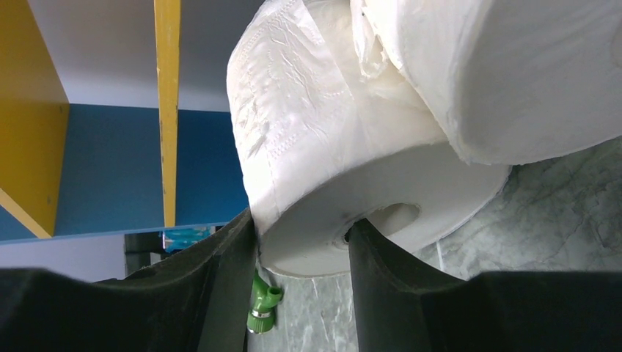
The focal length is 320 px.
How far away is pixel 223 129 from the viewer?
532 mm

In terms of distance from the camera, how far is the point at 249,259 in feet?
0.392

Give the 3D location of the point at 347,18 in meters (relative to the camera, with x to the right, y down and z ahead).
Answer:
(0.012, -0.059, 0.120)

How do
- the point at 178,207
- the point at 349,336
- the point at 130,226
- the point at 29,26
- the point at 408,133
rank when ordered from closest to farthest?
the point at 408,133 < the point at 349,336 < the point at 29,26 < the point at 130,226 < the point at 178,207

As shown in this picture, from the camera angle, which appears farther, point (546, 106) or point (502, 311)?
point (546, 106)

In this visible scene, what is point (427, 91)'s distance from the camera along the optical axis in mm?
71

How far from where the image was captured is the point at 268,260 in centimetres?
13.5

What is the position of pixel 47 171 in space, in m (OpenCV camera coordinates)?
(-0.313, -0.004, 0.365)

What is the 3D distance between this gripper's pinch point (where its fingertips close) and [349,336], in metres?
0.178

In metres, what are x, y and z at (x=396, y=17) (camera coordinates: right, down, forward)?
(0.017, -0.034, 0.069)

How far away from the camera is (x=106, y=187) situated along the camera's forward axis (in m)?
0.421

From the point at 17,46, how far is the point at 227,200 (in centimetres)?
28.3

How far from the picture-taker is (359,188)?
0.106 metres

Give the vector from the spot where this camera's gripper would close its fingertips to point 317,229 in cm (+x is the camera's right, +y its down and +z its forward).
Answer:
(0.6, 0.2, -2.7)

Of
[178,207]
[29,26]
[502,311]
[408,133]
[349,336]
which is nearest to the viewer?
[502,311]

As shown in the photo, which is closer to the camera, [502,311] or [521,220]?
[502,311]

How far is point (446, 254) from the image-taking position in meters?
0.175

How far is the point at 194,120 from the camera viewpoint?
521mm

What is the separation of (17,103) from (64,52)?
188 mm

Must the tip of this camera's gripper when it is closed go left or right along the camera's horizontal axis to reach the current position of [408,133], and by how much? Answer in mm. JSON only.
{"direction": "right", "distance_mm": 33}

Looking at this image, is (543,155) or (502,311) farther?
(543,155)

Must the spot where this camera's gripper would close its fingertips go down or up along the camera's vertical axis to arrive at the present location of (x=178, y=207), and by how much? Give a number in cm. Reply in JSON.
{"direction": "down", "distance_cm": 2.7}

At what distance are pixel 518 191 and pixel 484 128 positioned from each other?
88 mm

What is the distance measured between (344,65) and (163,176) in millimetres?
255

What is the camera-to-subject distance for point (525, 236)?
13.6 centimetres

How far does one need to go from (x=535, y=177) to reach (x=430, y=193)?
47 millimetres

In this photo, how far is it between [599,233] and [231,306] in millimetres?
129
